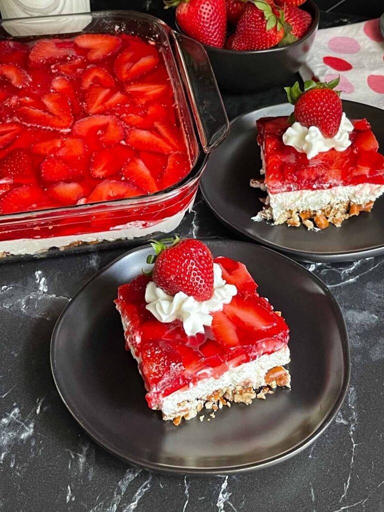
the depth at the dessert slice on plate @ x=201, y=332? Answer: about 20.6 inches
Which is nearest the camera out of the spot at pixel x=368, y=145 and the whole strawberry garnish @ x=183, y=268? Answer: the whole strawberry garnish @ x=183, y=268
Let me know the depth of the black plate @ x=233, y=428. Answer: about 20.6 inches
